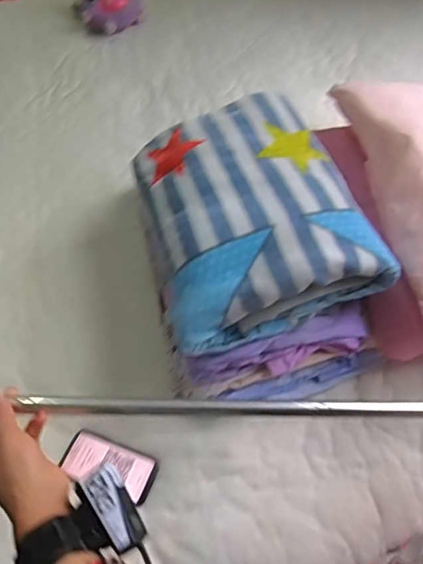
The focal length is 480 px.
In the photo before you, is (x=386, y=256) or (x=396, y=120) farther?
(x=396, y=120)

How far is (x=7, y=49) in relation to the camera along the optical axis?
146.1 centimetres

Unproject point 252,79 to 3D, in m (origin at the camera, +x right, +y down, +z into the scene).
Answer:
(0.118, -0.583, 1.308)

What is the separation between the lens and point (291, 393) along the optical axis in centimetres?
86.6

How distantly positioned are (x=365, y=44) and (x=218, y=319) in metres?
1.052

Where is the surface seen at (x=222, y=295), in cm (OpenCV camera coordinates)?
(1.8, 1.9, 75.9)

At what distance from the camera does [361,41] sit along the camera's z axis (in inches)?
52.25

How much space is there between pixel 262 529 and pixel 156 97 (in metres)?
1.092

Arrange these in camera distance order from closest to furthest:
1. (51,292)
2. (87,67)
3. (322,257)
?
(322,257) < (51,292) < (87,67)

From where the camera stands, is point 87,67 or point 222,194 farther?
point 87,67

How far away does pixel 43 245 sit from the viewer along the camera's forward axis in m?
1.121

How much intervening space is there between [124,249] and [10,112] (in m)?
0.653

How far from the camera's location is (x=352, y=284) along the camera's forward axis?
796 millimetres

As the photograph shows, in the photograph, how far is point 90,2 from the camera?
1448mm

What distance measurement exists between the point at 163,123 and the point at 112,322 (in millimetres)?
621

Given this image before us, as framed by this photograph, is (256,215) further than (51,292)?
No

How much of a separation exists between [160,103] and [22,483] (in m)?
1.133

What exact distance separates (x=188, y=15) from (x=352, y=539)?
1468mm

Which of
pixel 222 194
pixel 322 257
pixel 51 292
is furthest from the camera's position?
pixel 51 292

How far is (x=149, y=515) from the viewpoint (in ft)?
2.722

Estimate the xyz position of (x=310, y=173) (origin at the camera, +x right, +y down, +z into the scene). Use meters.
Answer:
(0.180, -0.198, 0.834)

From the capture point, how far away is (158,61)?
4.813 feet

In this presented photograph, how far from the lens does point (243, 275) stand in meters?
0.760
